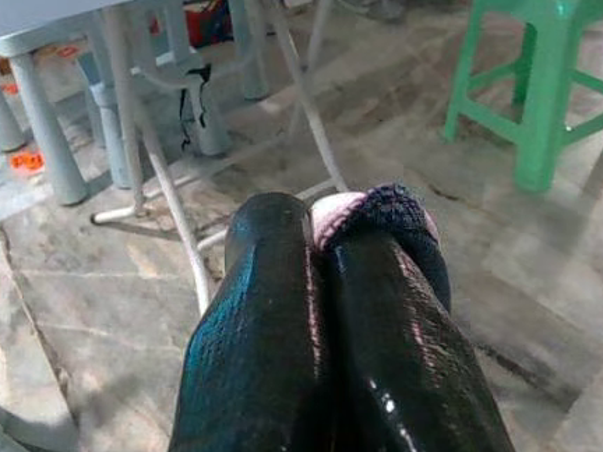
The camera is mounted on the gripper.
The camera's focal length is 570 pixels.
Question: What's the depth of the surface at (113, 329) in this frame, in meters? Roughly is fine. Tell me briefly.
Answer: The surface at (113, 329) has a depth from the camera of 1.07 meters.

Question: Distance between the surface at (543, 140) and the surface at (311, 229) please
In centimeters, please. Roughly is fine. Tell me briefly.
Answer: As the crow flies, the surface at (543, 140) to the surface at (311, 229) is 127 centimeters.

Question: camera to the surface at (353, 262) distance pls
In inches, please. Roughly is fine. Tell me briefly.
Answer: The surface at (353, 262) appears at a camera distance of 3 inches.

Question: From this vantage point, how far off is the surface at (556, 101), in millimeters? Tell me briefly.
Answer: The surface at (556, 101) appears at a camera distance of 1183 millimeters.

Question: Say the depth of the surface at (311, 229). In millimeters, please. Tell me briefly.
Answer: From the viewpoint of this photo, the surface at (311, 229) is 83 millimeters away.

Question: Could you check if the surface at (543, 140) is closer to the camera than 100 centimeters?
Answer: no

